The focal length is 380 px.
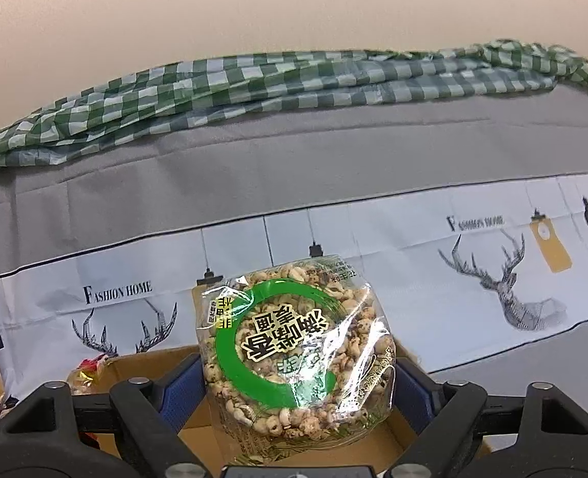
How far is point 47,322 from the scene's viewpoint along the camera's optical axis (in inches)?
20.98

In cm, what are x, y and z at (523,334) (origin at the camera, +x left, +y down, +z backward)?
(-35.3, 14.0, -50.0)

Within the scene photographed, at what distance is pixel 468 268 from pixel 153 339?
1.700ft

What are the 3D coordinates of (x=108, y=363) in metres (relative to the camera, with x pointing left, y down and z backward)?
(0.183, 0.119, -0.332)

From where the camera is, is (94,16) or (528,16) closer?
(94,16)

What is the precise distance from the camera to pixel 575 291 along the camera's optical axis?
0.55 m

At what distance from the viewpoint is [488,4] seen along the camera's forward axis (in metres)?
0.80

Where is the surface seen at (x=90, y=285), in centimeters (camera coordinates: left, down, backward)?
(32.6, 6.9, -55.2)

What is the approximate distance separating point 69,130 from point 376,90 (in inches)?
20.94

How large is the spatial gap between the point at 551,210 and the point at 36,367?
99.8cm

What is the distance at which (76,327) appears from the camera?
0.54 m

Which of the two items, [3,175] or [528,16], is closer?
[3,175]

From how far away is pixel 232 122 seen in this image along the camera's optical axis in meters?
0.60

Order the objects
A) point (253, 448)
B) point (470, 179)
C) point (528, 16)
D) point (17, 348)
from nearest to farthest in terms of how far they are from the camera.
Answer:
point (253, 448) < point (17, 348) < point (470, 179) < point (528, 16)

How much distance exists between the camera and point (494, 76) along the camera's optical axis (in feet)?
2.28

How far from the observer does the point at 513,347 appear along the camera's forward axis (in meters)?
0.47

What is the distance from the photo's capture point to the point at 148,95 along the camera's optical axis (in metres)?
0.58

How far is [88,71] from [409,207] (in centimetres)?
70.6

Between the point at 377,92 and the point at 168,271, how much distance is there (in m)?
0.47

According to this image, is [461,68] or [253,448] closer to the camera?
[253,448]

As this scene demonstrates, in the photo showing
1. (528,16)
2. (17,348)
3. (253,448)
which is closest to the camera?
(253,448)

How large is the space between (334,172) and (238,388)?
0.53 metres

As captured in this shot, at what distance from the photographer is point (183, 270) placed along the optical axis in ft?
1.86
